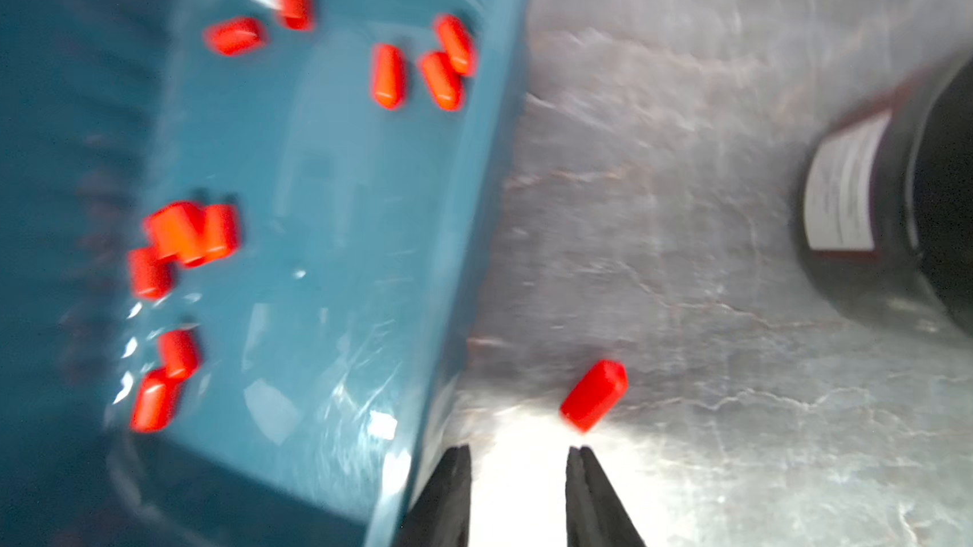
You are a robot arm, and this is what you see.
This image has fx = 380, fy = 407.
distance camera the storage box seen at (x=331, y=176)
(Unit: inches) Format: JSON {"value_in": 5.6}
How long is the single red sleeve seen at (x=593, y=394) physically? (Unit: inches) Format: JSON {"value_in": 1.0}
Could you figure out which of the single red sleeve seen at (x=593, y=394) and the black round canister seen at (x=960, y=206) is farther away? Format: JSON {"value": "single red sleeve"}
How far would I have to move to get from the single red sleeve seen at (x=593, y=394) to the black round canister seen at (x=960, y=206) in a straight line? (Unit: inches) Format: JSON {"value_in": 3.6}
